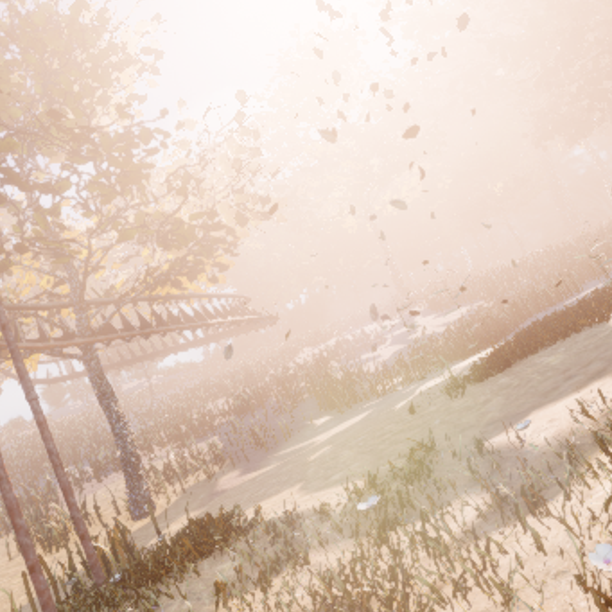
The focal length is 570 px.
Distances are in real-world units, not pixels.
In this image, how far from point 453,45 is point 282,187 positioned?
2076cm

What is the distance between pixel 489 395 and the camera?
11436 mm

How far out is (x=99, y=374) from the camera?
867 inches

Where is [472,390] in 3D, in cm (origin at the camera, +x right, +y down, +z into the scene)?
(372, 179, 1265)

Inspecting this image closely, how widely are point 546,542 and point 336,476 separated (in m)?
6.98

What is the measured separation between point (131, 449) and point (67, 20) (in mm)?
15677

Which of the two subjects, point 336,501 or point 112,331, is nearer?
point 336,501

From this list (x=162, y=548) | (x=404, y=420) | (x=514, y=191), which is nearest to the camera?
(x=162, y=548)

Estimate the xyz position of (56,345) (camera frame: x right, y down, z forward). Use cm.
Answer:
(-850, 121, 2076)

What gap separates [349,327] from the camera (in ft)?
167

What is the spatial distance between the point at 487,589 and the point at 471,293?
3520 cm

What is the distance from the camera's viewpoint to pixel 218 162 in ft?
75.5

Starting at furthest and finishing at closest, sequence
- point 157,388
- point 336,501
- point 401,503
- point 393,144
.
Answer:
point 157,388 → point 393,144 → point 336,501 → point 401,503

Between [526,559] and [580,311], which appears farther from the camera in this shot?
[580,311]

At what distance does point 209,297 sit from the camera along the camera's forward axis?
98.3ft

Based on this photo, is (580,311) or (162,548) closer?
(162,548)

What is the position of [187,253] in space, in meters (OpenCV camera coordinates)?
(-4.67, -2.23, 23.42)

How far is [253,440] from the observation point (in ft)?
81.5

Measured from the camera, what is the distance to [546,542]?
4.87 m

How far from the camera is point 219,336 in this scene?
1582 inches

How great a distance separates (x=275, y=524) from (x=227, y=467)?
14.2 m

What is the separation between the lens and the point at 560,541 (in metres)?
4.77

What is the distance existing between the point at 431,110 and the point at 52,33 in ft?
131
